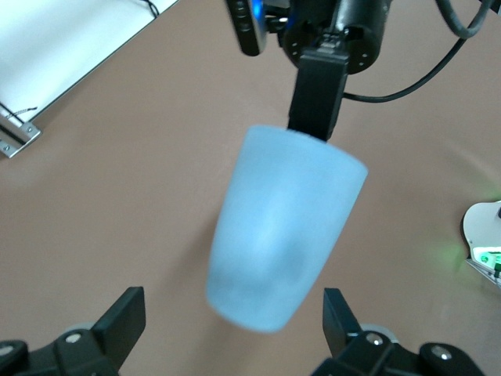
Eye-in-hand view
- What's the approach distance from the fingertips to the blue cup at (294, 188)?
- The approach-axis offset between the TCP and the blue cup is 3.9 cm.
- Where do I need to move, side to side and up and down, to be pointing at the blue cup?
- Before approaching the blue cup, the arm must first move 3.7 cm to the right and 6.1 cm up.
